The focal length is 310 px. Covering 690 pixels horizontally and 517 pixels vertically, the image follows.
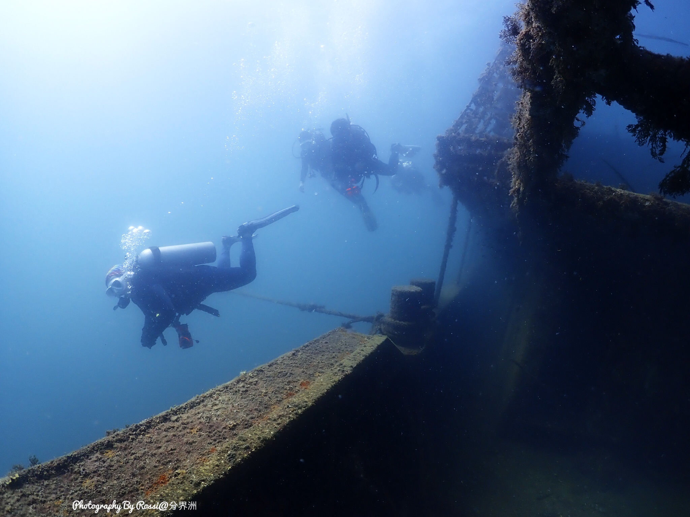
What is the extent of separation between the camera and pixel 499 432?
531cm

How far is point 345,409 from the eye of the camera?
3.03 meters

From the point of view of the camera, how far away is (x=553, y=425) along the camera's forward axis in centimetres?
505

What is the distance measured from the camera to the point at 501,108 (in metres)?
8.98

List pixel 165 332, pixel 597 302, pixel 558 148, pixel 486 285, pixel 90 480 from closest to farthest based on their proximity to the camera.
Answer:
pixel 90 480
pixel 558 148
pixel 597 302
pixel 486 285
pixel 165 332

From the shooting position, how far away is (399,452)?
3.85m

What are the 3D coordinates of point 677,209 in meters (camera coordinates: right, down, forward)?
(3.39, -0.50, 3.21)

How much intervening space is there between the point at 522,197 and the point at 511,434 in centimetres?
401

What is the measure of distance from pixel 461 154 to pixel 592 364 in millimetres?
4304

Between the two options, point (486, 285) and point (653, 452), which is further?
point (486, 285)

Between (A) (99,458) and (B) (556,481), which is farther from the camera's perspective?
(B) (556,481)

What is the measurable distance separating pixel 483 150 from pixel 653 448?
5.45 meters

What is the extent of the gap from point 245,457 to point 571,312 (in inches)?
195

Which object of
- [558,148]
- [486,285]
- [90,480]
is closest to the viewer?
[90,480]

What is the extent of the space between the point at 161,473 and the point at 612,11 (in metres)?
4.07

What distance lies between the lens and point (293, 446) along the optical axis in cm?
241

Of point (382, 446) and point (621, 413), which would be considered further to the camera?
point (621, 413)

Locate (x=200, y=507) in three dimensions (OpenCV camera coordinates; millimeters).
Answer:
(-814, 1410, 1778)

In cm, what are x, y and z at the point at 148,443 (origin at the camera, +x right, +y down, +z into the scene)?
(-150, 141, 239)

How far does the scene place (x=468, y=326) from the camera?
6633 millimetres

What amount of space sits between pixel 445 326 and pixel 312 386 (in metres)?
4.49

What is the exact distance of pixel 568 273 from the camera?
4.74m

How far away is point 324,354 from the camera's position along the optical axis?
13.1 feet
